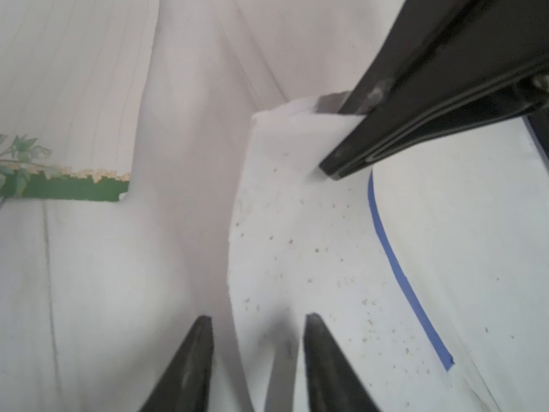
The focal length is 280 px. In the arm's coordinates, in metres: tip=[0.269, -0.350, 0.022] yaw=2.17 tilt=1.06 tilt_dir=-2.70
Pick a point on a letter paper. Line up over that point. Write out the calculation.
Letter paper: at (14, 58)
Where the gripper would land: (261, 332)
Gap right in the image ≈ -0.115 m
Gap up in the image ≈ 0.101 m
Image right, in the arm's axes = (cos(yaw), sin(yaw)) = (cos(2.17), sin(2.17)) = (-0.564, 0.826)
Image up, in the arm's axes = (-sin(yaw), cos(yaw)) = (-0.826, -0.564)
Move = gap right × image right + gap up × image up = -0.115 × (-0.564, 0.826) + 0.101 × (-0.826, -0.564) = (-0.019, -0.152) m
New position = tip + move = (0.269, -0.350) + (-0.019, -0.152) = (0.250, -0.502) m
Length of the move = √((-0.019)² + (-0.152)²) = 0.153 m
Lined up before the move (within 0.02 m)? 0.153 ≥ 0.02, so no
